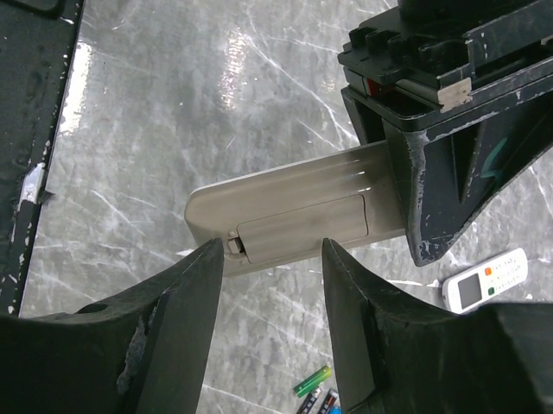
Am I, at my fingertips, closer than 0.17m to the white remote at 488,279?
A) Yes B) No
B) No
